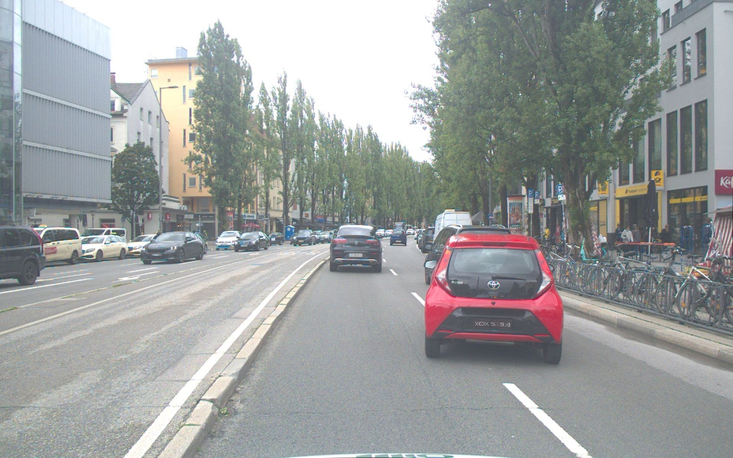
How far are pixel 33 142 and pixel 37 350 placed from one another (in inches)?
1952

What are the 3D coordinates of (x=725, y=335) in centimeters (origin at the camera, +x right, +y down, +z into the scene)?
(494, 147, 862)

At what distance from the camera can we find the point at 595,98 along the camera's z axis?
82.0ft

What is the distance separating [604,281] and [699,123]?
24632mm

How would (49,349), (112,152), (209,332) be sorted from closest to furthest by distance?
1. (49,349)
2. (209,332)
3. (112,152)

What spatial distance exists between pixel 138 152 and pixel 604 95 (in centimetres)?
5794

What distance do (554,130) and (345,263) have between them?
11.6 m

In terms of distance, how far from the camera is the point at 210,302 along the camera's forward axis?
1194cm

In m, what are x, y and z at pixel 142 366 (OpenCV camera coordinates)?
(-2.38, 1.39, 6.37)

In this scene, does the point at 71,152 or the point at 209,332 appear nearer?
the point at 209,332

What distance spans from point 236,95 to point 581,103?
182 ft

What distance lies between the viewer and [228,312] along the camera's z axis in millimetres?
10424

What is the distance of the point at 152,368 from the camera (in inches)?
250

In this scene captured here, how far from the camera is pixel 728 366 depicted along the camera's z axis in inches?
291

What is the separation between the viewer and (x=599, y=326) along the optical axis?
1014 cm

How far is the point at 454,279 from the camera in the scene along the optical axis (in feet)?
23.5

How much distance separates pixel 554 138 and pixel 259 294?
1748 centimetres

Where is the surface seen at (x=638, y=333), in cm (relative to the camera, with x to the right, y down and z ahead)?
(421, 163, 974)

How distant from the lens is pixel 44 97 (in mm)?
51236

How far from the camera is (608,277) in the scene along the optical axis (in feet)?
43.4

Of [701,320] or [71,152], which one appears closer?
[701,320]

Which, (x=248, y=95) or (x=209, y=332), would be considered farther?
(x=248, y=95)

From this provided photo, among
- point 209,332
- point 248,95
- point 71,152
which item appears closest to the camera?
point 209,332
